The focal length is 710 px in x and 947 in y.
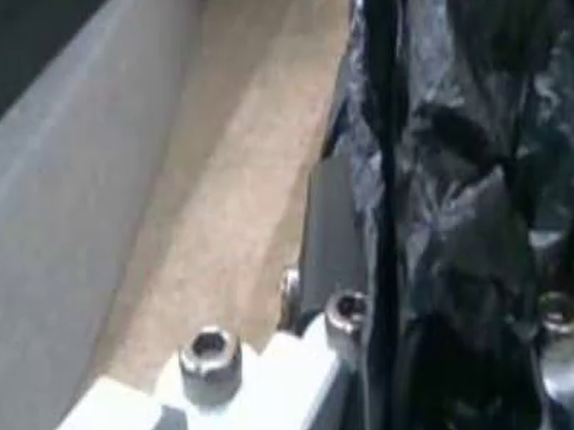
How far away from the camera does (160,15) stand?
0.88 meters

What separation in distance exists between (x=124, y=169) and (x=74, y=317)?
0.467 feet

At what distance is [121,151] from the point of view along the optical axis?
2.451 feet

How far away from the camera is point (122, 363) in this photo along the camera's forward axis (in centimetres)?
68.4

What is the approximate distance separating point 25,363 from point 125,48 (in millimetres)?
279

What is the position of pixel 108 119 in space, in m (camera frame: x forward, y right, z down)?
(0.725, -0.175, -0.072)

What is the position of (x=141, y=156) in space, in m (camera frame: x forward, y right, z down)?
(0.804, -0.158, -0.050)

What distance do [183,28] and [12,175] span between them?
44.6cm

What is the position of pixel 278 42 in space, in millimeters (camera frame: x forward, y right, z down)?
(1033, -11, -189)

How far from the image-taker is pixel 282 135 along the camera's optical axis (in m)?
0.87

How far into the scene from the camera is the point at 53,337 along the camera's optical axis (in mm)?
632

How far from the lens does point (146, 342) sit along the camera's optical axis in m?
0.69

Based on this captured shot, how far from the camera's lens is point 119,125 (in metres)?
0.75

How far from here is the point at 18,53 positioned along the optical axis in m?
0.62

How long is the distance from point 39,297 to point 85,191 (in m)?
0.09

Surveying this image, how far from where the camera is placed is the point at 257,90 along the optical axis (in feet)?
3.13
